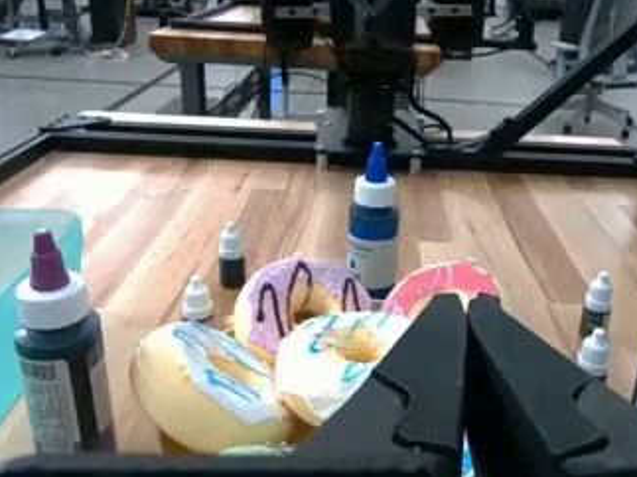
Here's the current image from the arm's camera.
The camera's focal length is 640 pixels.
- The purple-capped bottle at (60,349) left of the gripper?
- Yes.
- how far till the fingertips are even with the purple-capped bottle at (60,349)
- 14.6 centimeters.
